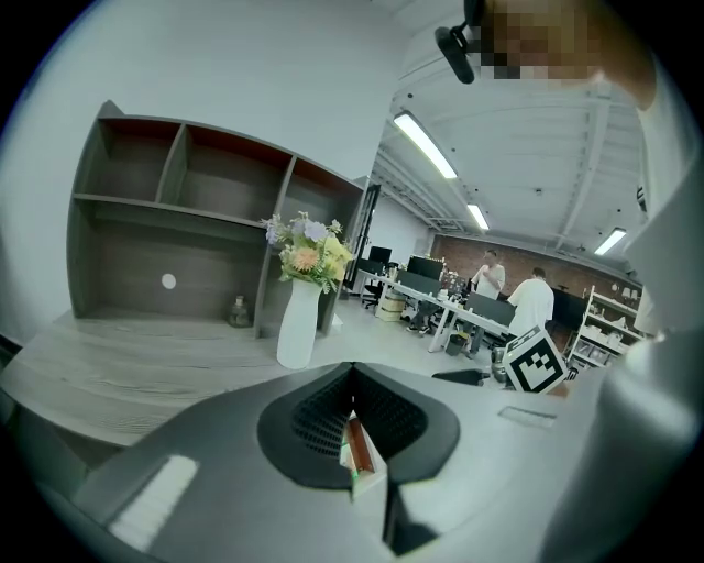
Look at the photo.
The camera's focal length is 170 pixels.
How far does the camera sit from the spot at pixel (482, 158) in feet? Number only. 5.3
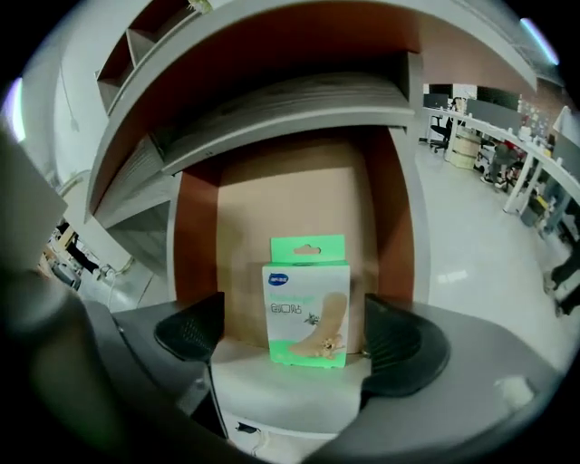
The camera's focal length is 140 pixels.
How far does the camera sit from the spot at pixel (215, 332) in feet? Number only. 0.2
